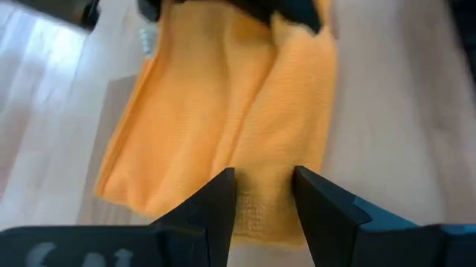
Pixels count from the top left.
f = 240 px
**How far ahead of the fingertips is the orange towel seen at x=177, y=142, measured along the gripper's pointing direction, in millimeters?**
39 mm

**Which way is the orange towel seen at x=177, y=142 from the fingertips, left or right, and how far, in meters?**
left: 0.048 m

